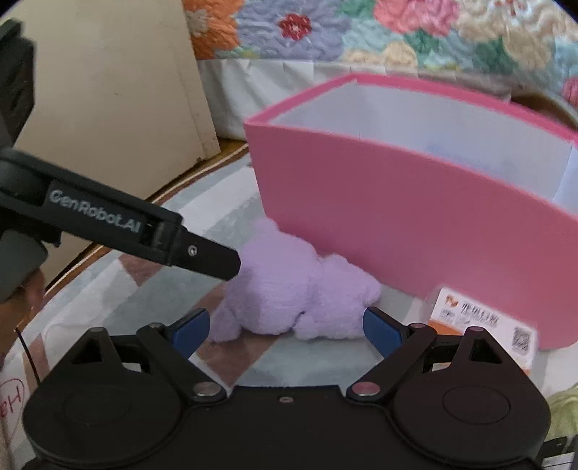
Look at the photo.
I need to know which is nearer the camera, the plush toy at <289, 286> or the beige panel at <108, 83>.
The plush toy
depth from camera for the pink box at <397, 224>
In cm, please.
14.5cm
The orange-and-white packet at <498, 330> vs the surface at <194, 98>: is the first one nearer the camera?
Yes
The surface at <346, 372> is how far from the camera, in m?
0.153m
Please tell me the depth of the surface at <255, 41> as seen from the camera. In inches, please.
12.0in
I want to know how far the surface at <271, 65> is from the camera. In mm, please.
326mm
